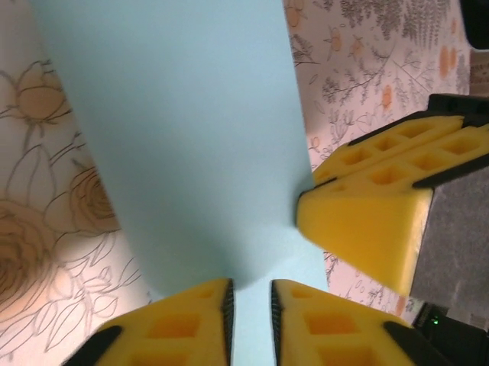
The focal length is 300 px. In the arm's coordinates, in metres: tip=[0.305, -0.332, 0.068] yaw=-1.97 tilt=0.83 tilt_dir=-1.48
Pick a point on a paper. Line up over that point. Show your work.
Paper: at (190, 115)
Spot straight below the gripper: (236, 284)
Gap right in the picture ≈ -0.016 m
Gap up in the picture ≈ 0.054 m
Picture right, in the arm's axes = (cos(yaw), sin(yaw)) = (cos(-1.97), sin(-1.97)) = (-0.389, -0.921)
Picture up, in the arm's axes = (-sin(yaw), cos(yaw)) = (0.921, -0.389)
Move = gap right · picture right + gap up · picture up = -0.016 · (-0.389, -0.921) + 0.054 · (0.921, -0.389) = (0.056, -0.006) m
Goal = tip + move = (0.305, -0.332) + (0.056, -0.006) = (0.361, -0.338) m
Length of the move = √(0.056² + (-0.006)²) = 0.056 m
Lined up before the move (within 0.02 m)? 0.056 ≥ 0.02, so no
